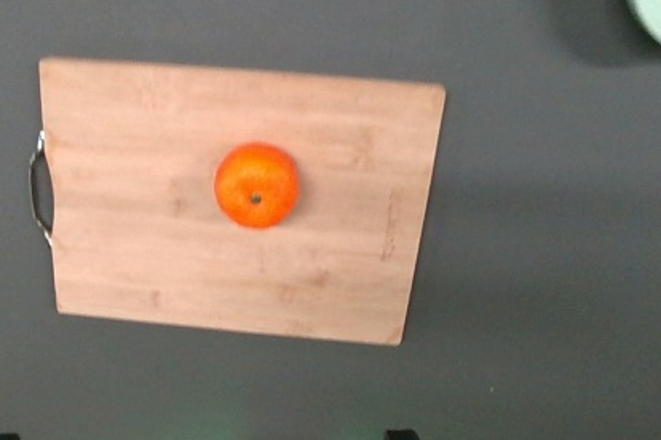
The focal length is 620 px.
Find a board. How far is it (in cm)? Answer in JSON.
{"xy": [144, 231], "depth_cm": 55.8}
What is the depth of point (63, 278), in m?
0.59
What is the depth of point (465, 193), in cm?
53.0
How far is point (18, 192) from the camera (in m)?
0.56
